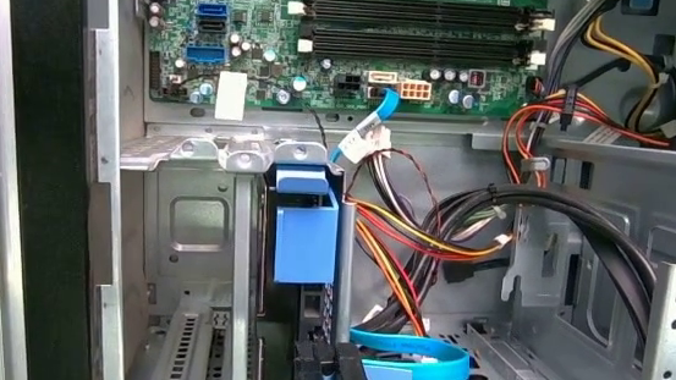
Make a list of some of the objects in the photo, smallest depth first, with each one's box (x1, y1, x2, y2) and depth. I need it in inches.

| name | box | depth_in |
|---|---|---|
| blue plastic latch | [275, 165, 329, 195] | 6.2 |
| silver metal bracket | [120, 136, 328, 174] | 6.2 |
| blue plastic latch | [274, 189, 339, 285] | 6.5 |
| black cable bundle | [358, 185, 655, 341] | 8.8 |
| silver metal bracket | [500, 208, 554, 305] | 11.1 |
| black memory slot | [312, 28, 532, 67] | 11.8 |

